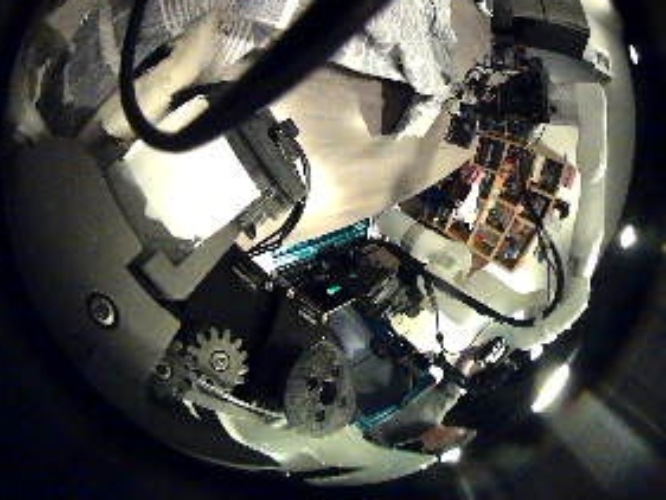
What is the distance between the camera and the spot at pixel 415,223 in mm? 523 mm
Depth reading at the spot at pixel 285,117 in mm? 181 mm
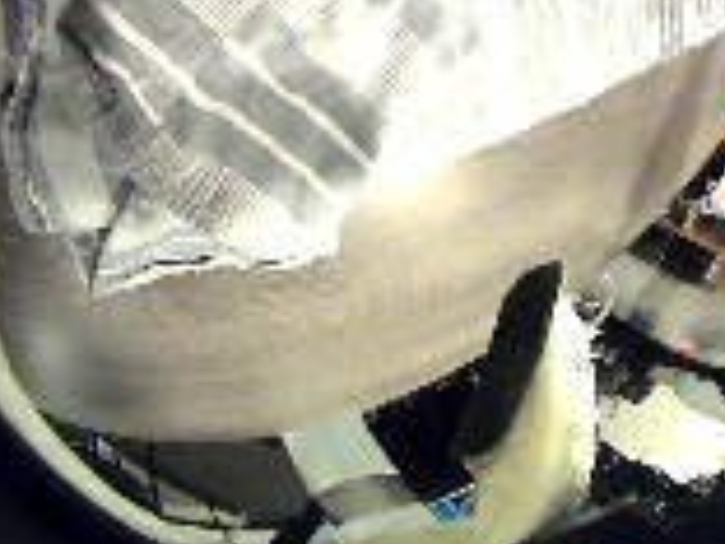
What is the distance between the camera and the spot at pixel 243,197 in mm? 94 mm
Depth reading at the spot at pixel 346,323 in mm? 248 mm
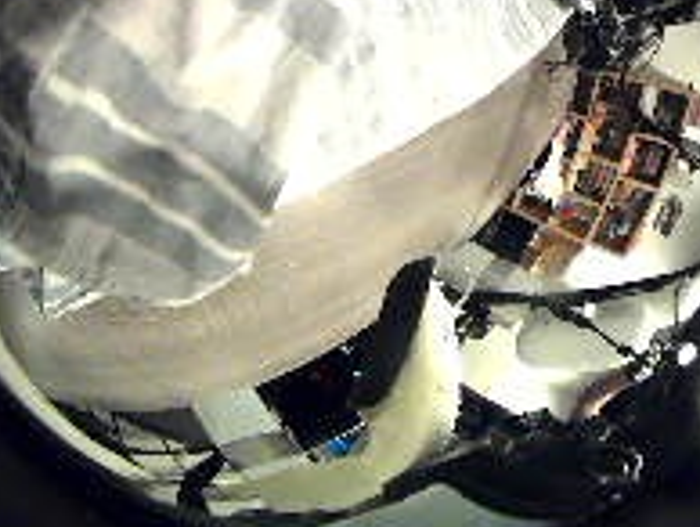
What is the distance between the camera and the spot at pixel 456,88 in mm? 148 mm
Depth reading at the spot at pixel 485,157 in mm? 293 mm
